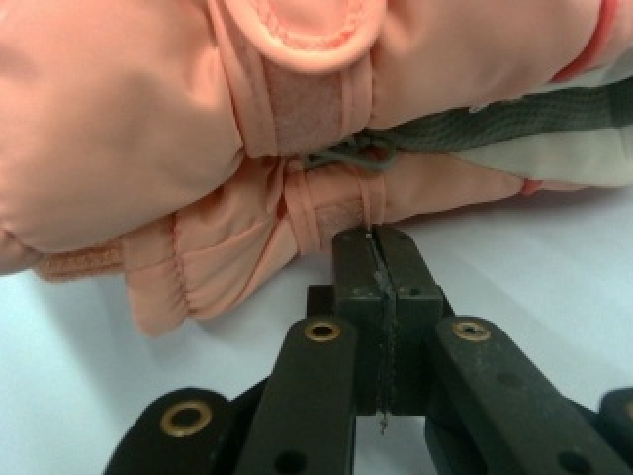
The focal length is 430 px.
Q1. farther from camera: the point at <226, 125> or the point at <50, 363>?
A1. The point at <50, 363> is further.

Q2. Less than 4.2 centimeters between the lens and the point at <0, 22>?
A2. No.

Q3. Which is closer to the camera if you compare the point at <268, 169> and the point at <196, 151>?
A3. Should be the point at <196, 151>.

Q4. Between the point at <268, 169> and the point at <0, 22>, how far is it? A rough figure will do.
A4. approx 6 centimeters

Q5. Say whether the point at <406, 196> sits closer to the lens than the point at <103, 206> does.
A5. No.

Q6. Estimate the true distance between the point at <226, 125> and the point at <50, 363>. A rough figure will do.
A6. They're about 10 centimeters apart.

